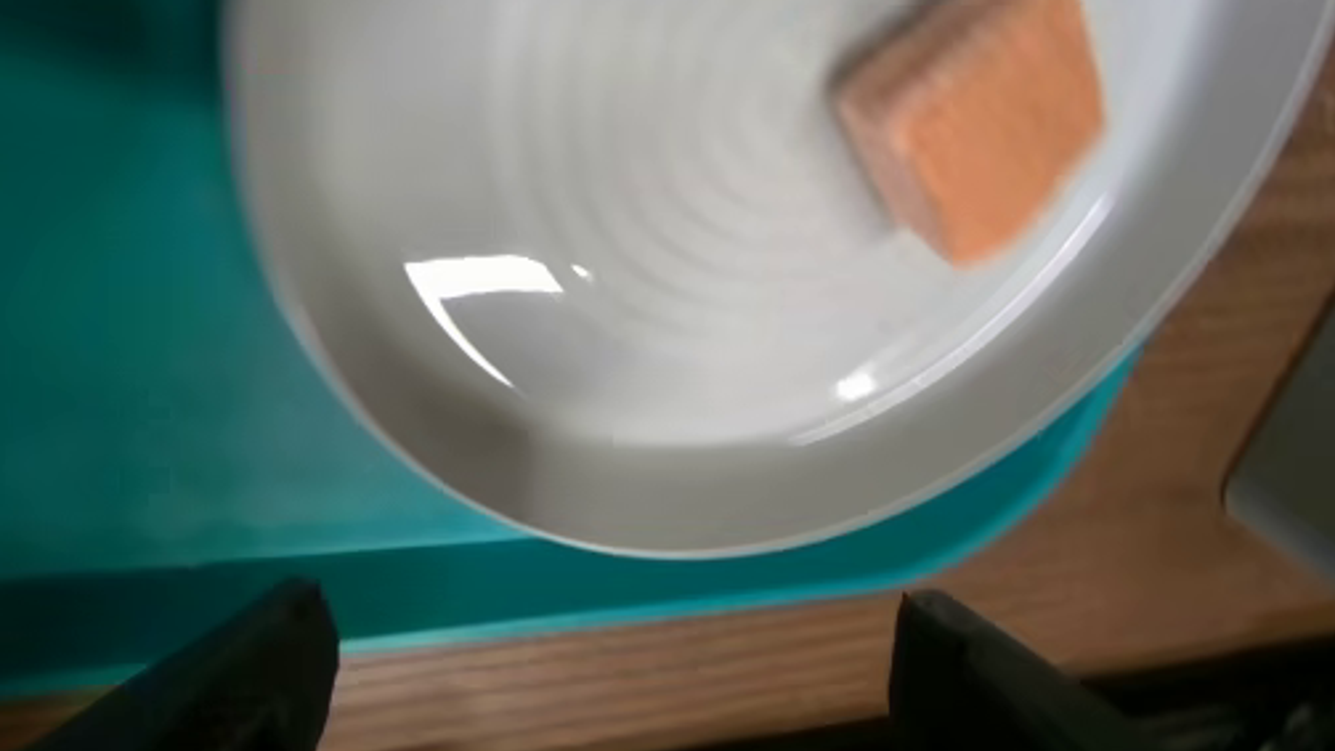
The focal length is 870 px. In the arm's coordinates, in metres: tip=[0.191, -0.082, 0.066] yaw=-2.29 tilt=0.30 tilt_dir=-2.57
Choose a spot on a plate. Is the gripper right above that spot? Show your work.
Plate: pixel (622, 311)
Going straight down, the gripper lands at: (497, 309)
Gap right in the picture ≈ 0.023 m
Gap up in the picture ≈ -0.005 m
Picture right, in the arm's axes = (cos(yaw), sin(yaw)) = (cos(-2.29), sin(-2.29)) = (-0.659, -0.752)
Picture up, in the arm's axes = (-sin(yaw), cos(yaw)) = (0.752, -0.659)
Move = gap right × picture right + gap up × picture up = 0.023 × (-0.659, -0.752) + (-0.005) × (0.752, -0.659) = (-0.019, -0.014) m
Target = tip + move = (0.191, -0.082) + (-0.019, -0.014) = (0.172, -0.096) m
Distance to move = √((-0.019)² + (-0.014)²) = 0.024 m
Lined up (within 0.02 m)? 0.024 ≥ 0.02, so no
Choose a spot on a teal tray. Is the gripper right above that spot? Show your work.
Teal tray: pixel (72, 457)
Going straight down, the gripper lands at: (497, 309)
Gap right in the picture ≈ -0.075 m
Gap up in the picture ≈ -0.021 m
Picture right, in the arm's axes = (cos(yaw), sin(yaw)) = (cos(-2.29), sin(-2.29)) = (-0.659, -0.752)
Picture up, in the arm's axes = (-sin(yaw), cos(yaw)) = (0.752, -0.659)
Move = gap right × picture right + gap up × picture up = -0.075 × (-0.659, -0.752) + (-0.021) × (0.752, -0.659) = (0.034, 0.070) m
Target = tip + move = (0.191, -0.082) + (0.034, 0.070) = (0.225, -0.012) m
Distance to move = √(0.034² + 0.070²) = 0.078 m
Lined up (within 0.02 m)? 0.078 ≥ 0.02, so no
